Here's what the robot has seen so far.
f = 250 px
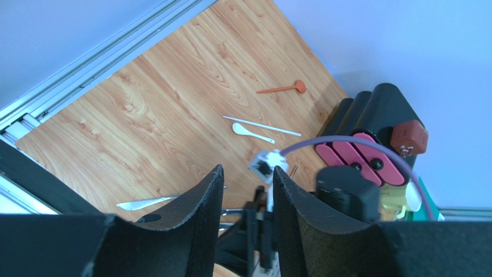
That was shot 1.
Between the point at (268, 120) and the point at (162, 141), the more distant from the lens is the point at (268, 120).
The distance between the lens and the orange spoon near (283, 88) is 27.3 inches.
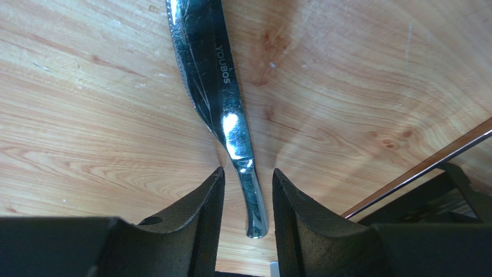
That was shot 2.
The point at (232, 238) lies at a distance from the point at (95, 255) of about 8.7 inches.
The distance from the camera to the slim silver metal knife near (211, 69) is 3.8 inches.
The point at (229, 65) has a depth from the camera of 3.8 inches.
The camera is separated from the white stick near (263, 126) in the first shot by 25.0 inches.
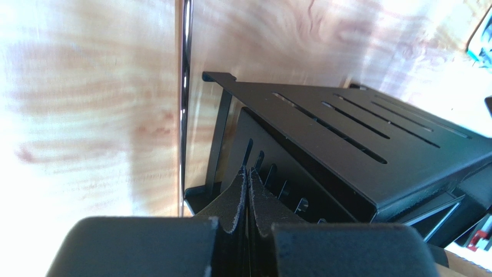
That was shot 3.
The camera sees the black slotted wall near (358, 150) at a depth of 5.4 inches.
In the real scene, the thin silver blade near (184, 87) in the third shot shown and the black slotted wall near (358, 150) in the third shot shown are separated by 4.4 inches, point to point.
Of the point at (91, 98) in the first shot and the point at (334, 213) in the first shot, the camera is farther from the point at (91, 98) in the first shot.
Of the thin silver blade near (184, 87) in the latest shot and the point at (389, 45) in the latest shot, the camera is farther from the point at (389, 45) in the latest shot.
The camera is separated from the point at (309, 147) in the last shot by 5.0 inches.
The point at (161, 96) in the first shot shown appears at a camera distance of 20.5 inches.
